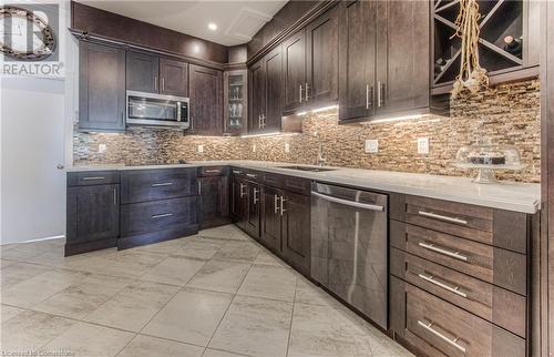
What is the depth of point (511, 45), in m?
1.400
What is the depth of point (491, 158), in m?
1.471
